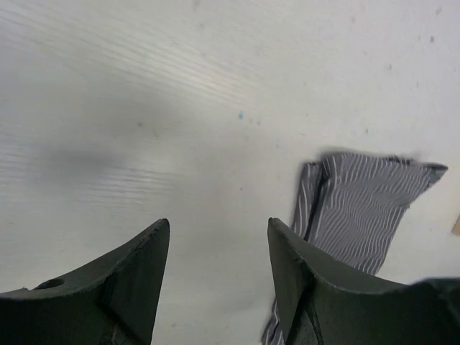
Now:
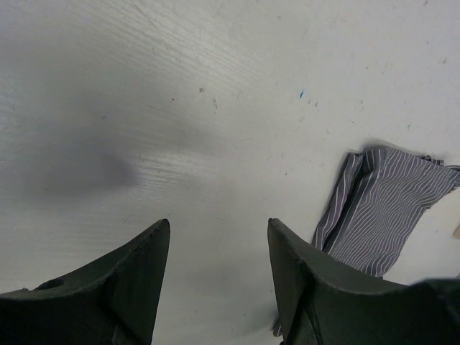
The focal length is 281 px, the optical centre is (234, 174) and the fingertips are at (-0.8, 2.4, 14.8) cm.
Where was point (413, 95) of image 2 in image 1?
[363, 101]
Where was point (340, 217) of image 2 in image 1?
[309, 225]
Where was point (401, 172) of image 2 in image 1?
[365, 175]
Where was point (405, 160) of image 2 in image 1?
[368, 164]
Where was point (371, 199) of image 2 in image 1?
[339, 204]
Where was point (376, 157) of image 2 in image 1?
[331, 163]
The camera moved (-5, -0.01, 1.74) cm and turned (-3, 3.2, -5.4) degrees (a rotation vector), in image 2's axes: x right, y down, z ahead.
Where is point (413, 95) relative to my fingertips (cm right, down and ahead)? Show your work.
Same point in image 1: (363, 101)
Lens distortion: small
Without the rotation = (363, 101) rotated by (3, -3.2, 5.4) degrees = (353, 99)
Shift in x = 353 - 413 = -60 px
Pixels from centre = 353 - 234 = 119 px
Depth = (focal length · move right - pixels from centre · move ahead) / shift = (281 · (-5) - 119 · 1.74) / (-60) = (-1405 - 207.06) / (-60) = -1612.06 / (-60) = 26.9 cm
Right of the camera ≈ 17.4 cm
Down from the camera ≈ -7.7 cm
Offset = (right, down, depth) - fingertips = (17.4, -7.7, 26.9) - (-0.8, 2.4, 14.8) = (18.2, -10.1, 12.1) cm
Is that point where the fingertips would close? no
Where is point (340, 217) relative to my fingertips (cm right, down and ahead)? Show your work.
Same point in image 1: (309, 225)
Lens distortion: small
Without the rotation = (309, 225) rotated by (3, -3.2, 5.4) degrees = (288, 215)
Shift in x = 288 - 340 = -52 px
Pixels from centre = 288 - 234 = 54 px
Depth = (focal length · move right - pixels from centre · move ahead) / shift = (281 · (-5) - 54 · 1.74) / (-52) = (-1405 - 93.96) / (-52) = -1498.96 / (-52) = 28.8 cm
Right of the camera = (x - centre x) · depth / focal length = (340 - 234) · 28.8 / 281 = 10.9 cm
Down from the camera = (y - centre y) · depth / focal length = (217 - 174) · 28.8 / 281 = 4.4 cm
Offset = (right, down, depth) - fingertips = (10.9, 4.4, 28.8) - (-0.8, 2.4, 14.8) = (11.7, 2.0, 14.0) cm
Is that point where the fingertips would close? no
